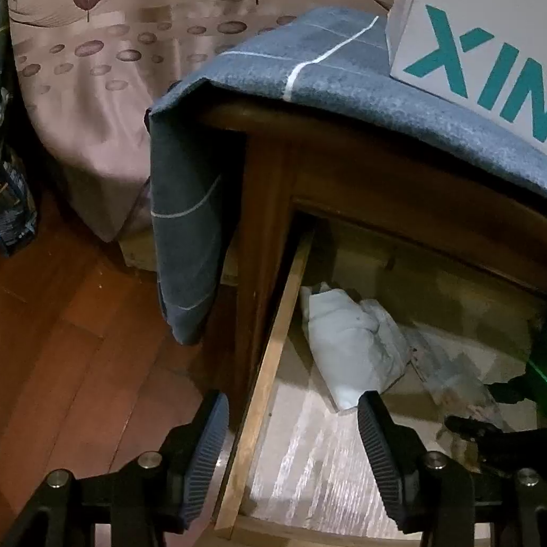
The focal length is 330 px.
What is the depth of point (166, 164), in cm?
12.7
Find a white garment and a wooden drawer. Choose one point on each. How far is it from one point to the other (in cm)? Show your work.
White garment: pixel (360, 351), depth: about 25.2 cm
Wooden drawer: pixel (277, 496), depth: about 21.9 cm
Offset across the image: about 12.8 cm
Depth offset = 25.2 - 21.9 = 3.3 cm
Straight-line distance = sqrt(offset across the image^2 + depth offset^2) = sqrt(12.8^2 + 3.3^2) = 13.2 cm
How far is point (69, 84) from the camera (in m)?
0.334
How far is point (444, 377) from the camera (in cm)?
27.3
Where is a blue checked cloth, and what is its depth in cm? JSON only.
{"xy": [322, 50], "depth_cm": 12.2}
